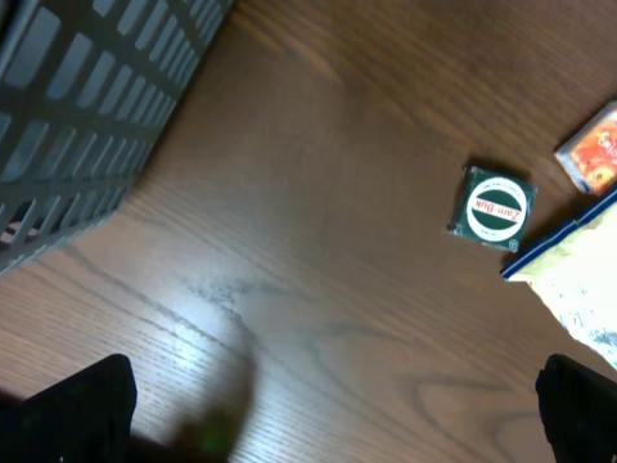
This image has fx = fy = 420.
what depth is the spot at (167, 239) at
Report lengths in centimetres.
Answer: Approximately 37.9 centimetres.
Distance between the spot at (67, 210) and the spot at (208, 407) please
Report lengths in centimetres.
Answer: I'd say 24.0 centimetres.
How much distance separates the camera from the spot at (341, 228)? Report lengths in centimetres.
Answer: The camera is 38.2 centimetres from the spot at (341, 228).
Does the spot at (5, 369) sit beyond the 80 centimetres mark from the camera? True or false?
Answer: false
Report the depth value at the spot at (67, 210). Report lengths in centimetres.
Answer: Approximately 24.1 centimetres.
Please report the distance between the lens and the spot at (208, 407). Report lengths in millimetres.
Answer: About 398 millimetres.
